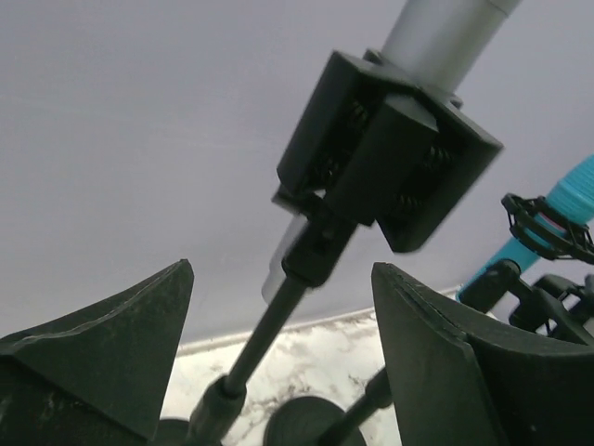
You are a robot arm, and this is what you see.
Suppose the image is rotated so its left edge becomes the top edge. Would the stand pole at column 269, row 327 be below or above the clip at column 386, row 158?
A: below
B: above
B
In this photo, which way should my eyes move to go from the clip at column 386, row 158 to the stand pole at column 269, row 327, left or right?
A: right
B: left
B
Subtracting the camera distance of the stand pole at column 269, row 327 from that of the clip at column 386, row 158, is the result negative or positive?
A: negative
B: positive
A
